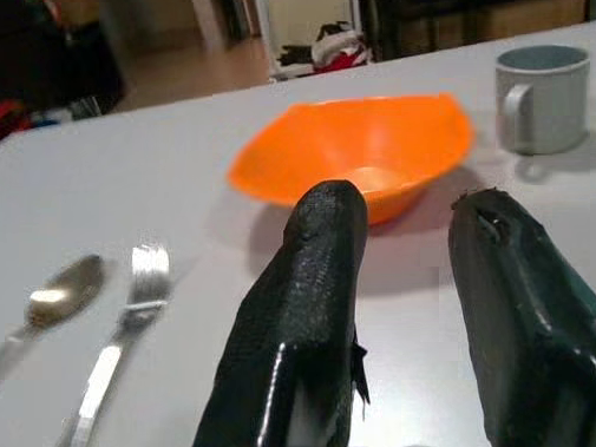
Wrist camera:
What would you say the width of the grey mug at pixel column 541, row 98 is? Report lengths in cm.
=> around 7.4 centimeters
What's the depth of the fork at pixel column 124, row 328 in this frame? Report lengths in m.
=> around 0.295 meters
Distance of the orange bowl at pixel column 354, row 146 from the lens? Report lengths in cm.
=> around 42.1 centimeters
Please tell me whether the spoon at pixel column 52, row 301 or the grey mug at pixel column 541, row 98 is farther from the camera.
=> the grey mug
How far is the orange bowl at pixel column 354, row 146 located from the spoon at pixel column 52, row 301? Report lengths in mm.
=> around 249 millimeters
